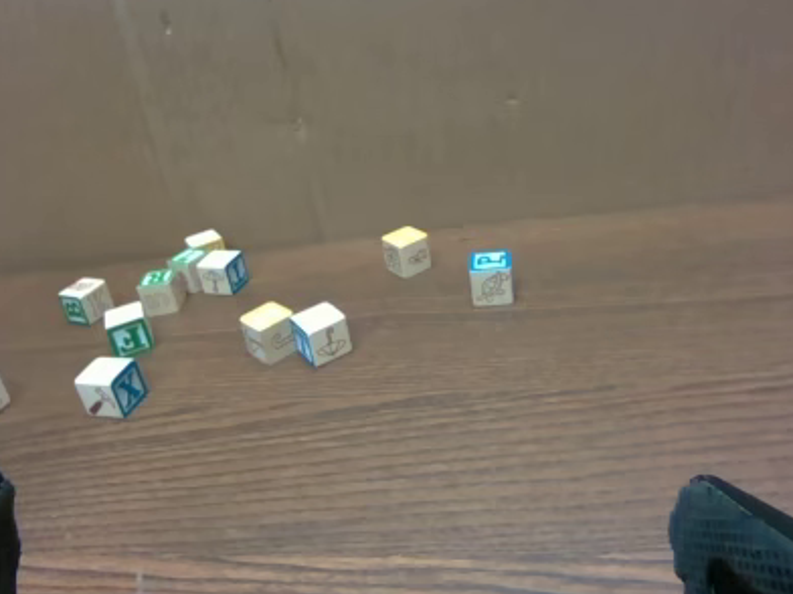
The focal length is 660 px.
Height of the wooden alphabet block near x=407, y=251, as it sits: 1.2 in.
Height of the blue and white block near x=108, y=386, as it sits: 1.2 in.
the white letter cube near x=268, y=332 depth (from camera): 18.3 in.
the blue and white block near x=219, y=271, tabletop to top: 1.3 in.
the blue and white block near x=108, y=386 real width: 1.9 in.
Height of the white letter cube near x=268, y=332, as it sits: 1.2 in.
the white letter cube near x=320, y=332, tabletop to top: 1.2 in.
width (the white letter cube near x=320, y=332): 1.4 in.
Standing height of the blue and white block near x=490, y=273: 1.3 in.
